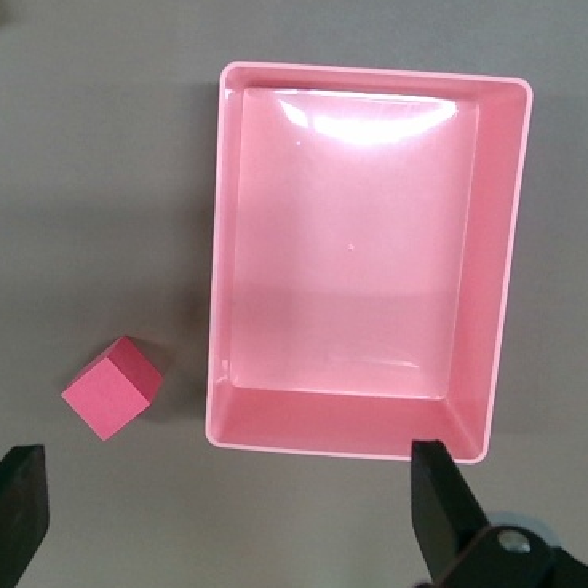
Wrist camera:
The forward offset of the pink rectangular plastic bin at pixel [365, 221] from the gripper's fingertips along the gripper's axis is 43 centimeters.
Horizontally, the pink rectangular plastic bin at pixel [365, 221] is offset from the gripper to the right.
